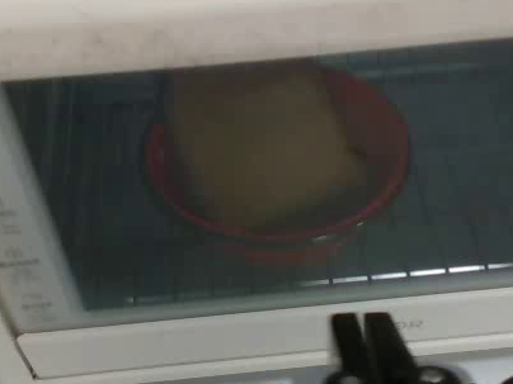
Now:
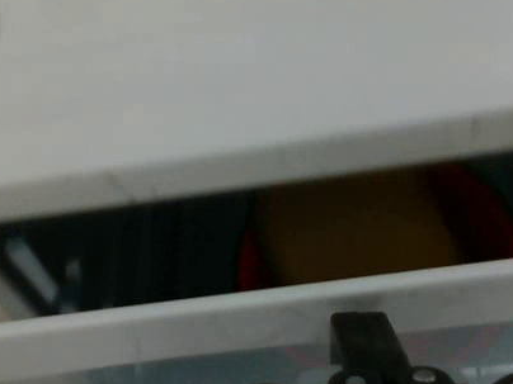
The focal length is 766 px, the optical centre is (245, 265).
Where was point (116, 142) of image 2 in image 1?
out of view
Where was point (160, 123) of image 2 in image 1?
out of view
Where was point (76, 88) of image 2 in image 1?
out of view
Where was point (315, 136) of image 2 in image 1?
out of view
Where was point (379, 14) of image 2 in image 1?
out of view
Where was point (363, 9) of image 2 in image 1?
out of view
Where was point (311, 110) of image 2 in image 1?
out of view
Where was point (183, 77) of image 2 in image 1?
out of view
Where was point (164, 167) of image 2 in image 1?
out of view
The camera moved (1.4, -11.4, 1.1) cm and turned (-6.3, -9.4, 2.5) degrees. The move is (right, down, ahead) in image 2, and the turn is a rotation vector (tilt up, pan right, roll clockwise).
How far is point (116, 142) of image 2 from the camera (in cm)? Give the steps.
In image 1: out of view, so can't triangulate
Depth ≈ 22.0 cm
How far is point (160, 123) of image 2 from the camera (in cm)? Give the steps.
In image 1: out of view, so can't triangulate
Depth ≈ 22.1 cm
